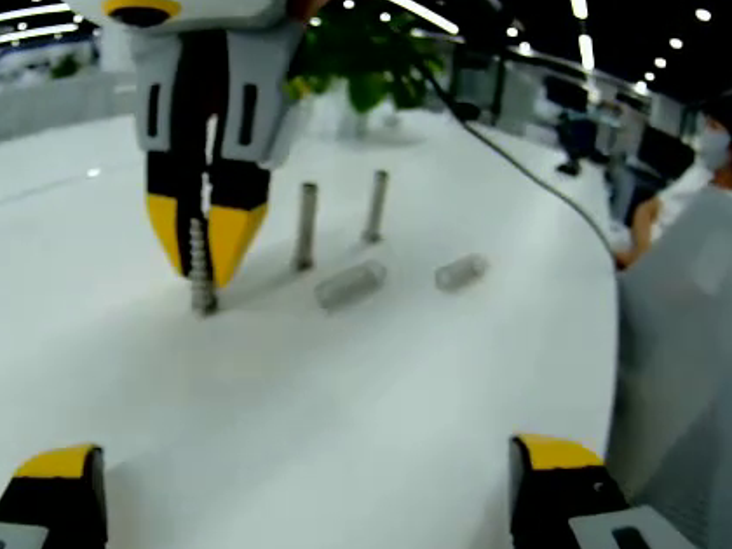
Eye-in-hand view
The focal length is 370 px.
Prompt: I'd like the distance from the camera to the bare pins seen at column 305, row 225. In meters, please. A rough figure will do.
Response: 0.24 m.

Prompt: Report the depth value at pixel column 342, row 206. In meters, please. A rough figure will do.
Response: 0.37 m.

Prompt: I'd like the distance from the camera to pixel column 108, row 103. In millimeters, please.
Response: 808 mm.

